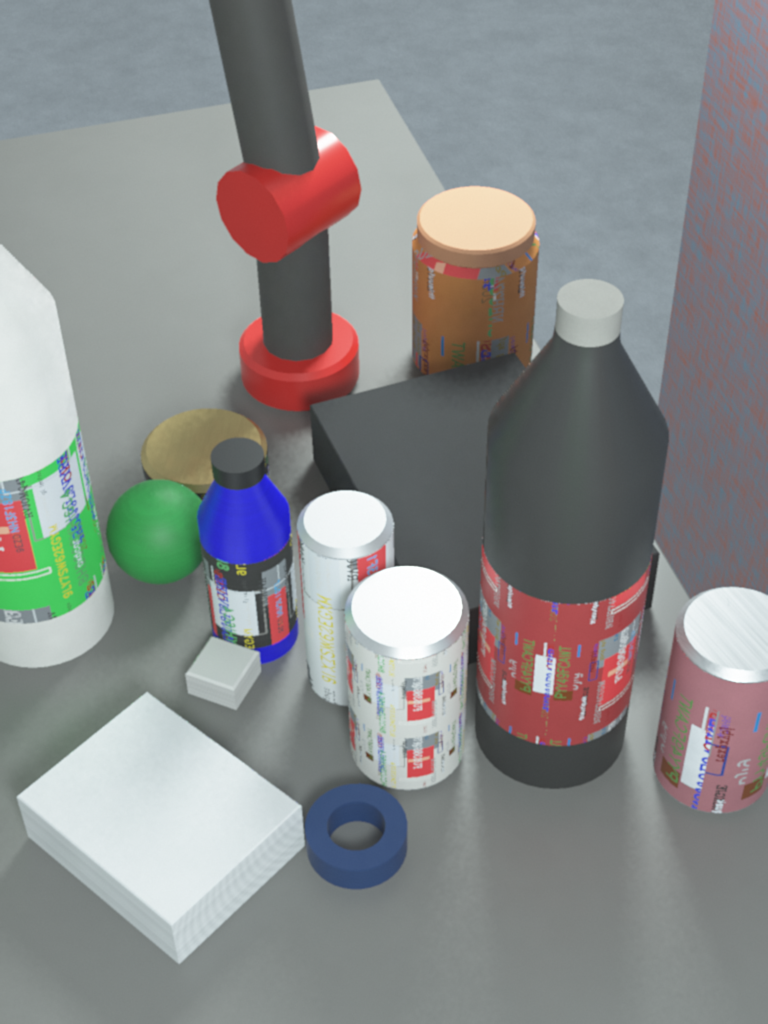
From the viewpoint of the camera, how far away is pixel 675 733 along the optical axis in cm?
85.5

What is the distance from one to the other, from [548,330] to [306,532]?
1.82 meters

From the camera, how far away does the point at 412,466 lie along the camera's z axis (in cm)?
101.9

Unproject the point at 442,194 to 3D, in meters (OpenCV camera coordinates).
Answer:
(0.041, -0.224, 1.116)

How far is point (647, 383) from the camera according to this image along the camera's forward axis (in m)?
2.52

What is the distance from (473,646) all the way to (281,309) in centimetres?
29.1

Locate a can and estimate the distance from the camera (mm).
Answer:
(331,573), 859 mm

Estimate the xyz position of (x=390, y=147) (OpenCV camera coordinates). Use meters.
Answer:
(0.006, -0.322, 1.394)

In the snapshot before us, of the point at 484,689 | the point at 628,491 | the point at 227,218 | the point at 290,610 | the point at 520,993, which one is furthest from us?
the point at 227,218

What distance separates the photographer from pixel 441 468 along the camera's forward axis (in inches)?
40.07

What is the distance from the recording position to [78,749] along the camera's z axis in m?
0.87

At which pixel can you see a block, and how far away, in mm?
[223,672], 936 mm

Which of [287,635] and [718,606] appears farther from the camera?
[287,635]

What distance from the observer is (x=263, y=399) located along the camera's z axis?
1.14 metres

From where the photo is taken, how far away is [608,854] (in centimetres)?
86.6

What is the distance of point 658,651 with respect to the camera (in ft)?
3.18

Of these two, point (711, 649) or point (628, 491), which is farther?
point (711, 649)

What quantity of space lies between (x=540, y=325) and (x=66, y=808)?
6.232 ft

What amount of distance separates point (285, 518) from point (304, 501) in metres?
0.16
